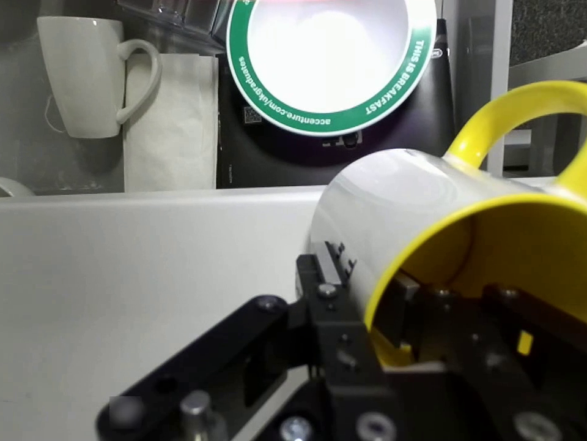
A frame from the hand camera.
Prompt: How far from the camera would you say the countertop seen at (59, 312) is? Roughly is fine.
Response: Approx. 25cm

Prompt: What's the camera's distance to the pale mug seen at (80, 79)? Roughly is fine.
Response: Approx. 35cm

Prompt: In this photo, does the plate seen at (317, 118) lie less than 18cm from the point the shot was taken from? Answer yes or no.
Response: No

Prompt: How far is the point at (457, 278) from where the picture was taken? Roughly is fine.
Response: Approx. 21cm

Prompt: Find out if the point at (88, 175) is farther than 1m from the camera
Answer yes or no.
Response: No

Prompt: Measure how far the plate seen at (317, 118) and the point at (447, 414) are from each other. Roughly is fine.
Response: Approx. 29cm

